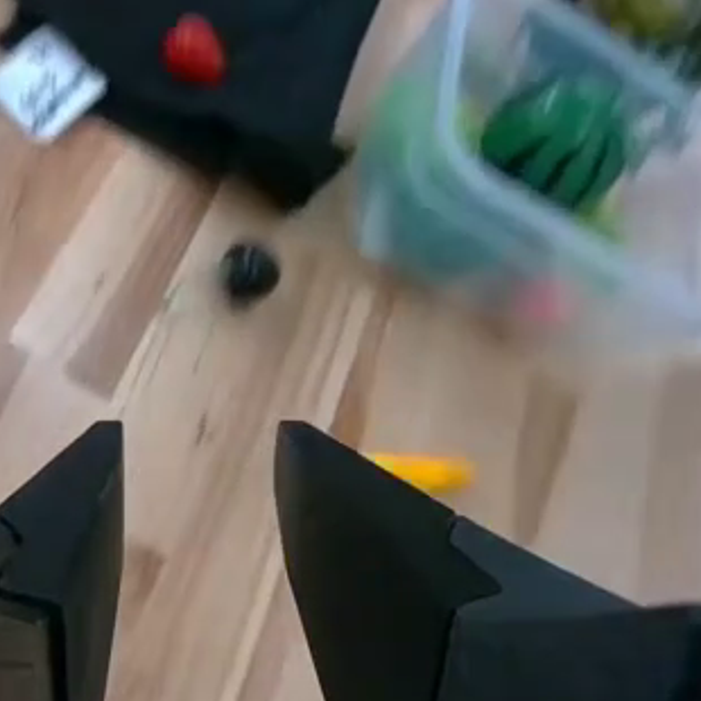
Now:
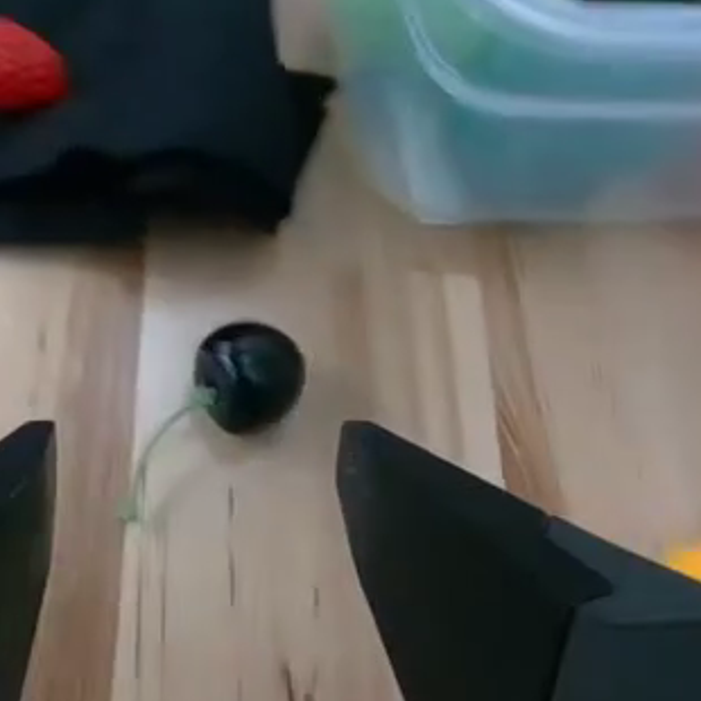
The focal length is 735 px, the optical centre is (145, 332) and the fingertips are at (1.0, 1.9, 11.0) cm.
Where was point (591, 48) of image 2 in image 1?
[485, 200]
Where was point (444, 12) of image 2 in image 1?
[427, 145]
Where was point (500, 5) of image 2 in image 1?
[451, 157]
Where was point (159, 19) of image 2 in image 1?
[283, 70]
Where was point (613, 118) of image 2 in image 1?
[476, 235]
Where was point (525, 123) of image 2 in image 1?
[436, 224]
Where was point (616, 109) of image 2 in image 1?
[479, 231]
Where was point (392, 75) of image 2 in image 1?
[382, 167]
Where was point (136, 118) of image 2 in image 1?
[257, 115]
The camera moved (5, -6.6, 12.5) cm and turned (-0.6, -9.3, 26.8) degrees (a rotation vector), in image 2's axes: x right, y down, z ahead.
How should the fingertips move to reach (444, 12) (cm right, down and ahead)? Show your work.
In image 1: (427, 145)
Lens distortion: small, but there's too little parallax to triangulate reliably
Estimated depth ≈ 13.2 cm
Right of the camera = (x - centre x) × depth / focal length = (444 - 145) × 13.2 / 735 = 5.4 cm
Down from the camera = (y - centre y) × depth / focal length = (12 - 332) × 13.2 / 735 = -5.7 cm
Offset = (right, down, depth) - fingertips = (5.4, -5.7, 13.2) - (1.0, 1.9, 11.0) = (4.4, -7.6, 2.2) cm
Would closing now pinch that exact spot? no
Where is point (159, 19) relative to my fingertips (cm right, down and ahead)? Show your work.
In image 1: (283, 70)
Lens distortion: small
Without the rotation = (283, 70) rotated by (0.6, 9.3, -26.8) degrees = (265, -10)
Shift in x = 265 - 159 = 106 px
Pixels from centre = 265 - 145 = 120 px
Depth = (focal length × move right - pixels from centre × move ahead) / shift = (735 × 5 - 120 × 12.5) / 106 = (3675 - 1500) / 106 = 2175 / 106 = 20.5 cm
Right of the camera = (x - centre x) × depth / focal length = (159 - 145) × 20.5 / 735 = 0.4 cm
Down from the camera = (y - centre y) × depth / focal length = (19 - 332) × 20.5 / 735 = -8.7 cm
Offset = (right, down, depth) - fingertips = (0.4, -8.7, 20.5) - (1.0, 1.9, 11.0) = (-0.6, -10.6, 9.5) cm
Would closing now pinch that exact spot? no
